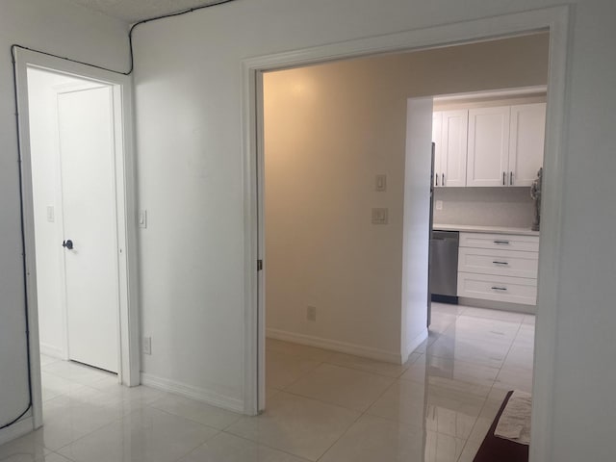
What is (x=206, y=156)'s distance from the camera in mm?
2836

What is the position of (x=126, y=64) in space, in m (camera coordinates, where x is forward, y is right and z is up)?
(3.05, -1.20, 1.10)

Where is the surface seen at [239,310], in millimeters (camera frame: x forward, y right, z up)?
(2801, -417, -481)

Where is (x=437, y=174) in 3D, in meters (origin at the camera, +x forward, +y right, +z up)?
(5.71, 1.60, 0.70)

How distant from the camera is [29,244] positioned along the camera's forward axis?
2559 mm

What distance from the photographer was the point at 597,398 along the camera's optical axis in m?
1.89

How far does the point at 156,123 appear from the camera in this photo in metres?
3.01

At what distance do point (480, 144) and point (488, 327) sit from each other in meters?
2.12

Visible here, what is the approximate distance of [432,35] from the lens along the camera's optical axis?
211cm

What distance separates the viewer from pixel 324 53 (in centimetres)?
239

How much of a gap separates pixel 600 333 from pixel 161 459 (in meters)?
2.12

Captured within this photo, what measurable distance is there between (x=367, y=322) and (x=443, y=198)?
2.85 metres

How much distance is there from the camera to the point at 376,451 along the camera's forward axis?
7.95ft

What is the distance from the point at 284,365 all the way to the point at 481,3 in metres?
2.77

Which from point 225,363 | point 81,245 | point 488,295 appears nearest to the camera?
point 225,363

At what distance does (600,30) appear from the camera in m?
1.79

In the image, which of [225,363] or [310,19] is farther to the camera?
[225,363]

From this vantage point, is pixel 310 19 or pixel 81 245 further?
pixel 81 245

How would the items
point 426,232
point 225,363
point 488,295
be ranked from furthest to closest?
1. point 488,295
2. point 426,232
3. point 225,363

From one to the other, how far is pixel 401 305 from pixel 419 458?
1.38 metres

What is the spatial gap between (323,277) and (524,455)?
1.99 metres

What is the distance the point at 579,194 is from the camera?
1.87m

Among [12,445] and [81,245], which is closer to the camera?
[12,445]
